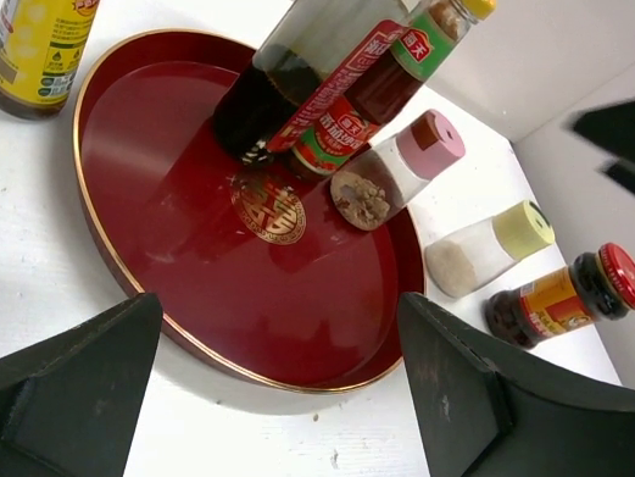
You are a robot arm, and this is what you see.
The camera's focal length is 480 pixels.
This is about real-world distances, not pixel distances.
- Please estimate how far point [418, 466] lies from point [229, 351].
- 6.7 inches.
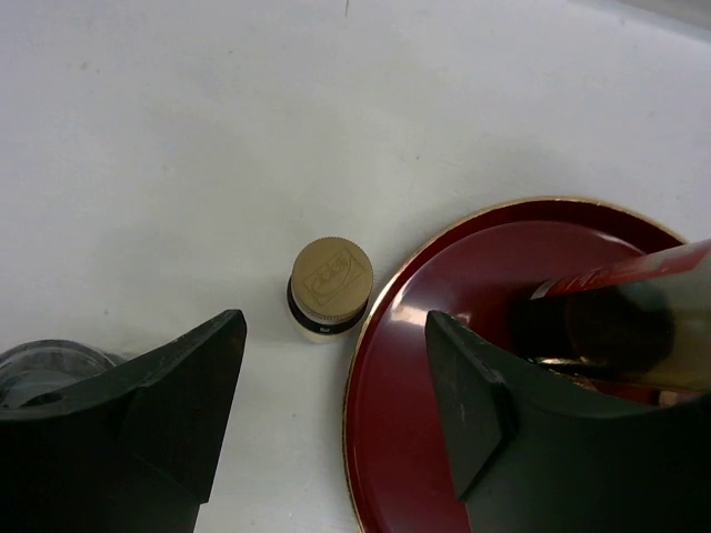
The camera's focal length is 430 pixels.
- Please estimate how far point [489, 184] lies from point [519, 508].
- 10.9 inches.
